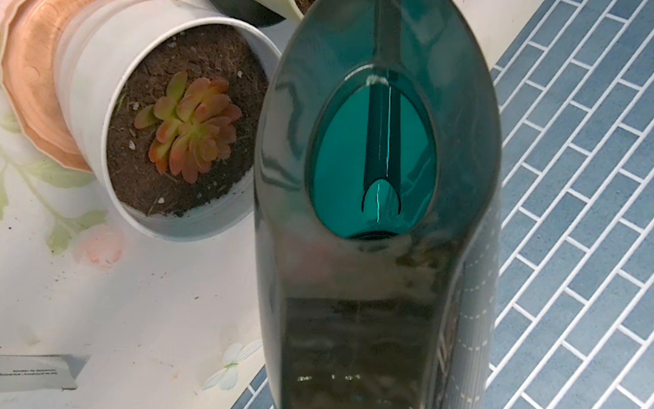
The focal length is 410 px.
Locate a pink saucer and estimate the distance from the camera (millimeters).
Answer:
[29,68], 277 millimeters

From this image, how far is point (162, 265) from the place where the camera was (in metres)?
0.439

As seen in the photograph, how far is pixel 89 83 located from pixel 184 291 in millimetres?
307

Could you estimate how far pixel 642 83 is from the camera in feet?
2.183

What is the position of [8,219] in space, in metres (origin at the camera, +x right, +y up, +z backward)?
(-0.239, -0.012, -0.309)

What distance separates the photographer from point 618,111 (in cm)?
66.4

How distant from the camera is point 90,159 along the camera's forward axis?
0.737 ft

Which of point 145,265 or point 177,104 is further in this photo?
point 145,265

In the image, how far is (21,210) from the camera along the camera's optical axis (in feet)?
1.028

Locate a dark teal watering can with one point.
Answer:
[379,129]

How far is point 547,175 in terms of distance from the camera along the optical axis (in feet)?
2.196

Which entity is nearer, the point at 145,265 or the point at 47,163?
the point at 47,163

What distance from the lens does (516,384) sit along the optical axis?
57.1cm

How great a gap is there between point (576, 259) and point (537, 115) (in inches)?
9.57

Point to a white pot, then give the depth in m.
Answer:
(98, 68), 0.217 m

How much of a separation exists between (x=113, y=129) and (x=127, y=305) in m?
0.259

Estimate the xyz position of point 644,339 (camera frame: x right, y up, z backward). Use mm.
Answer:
(436, -173, -537)

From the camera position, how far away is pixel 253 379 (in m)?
0.730

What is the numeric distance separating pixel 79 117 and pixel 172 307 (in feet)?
0.990

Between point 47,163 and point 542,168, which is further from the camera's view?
point 542,168
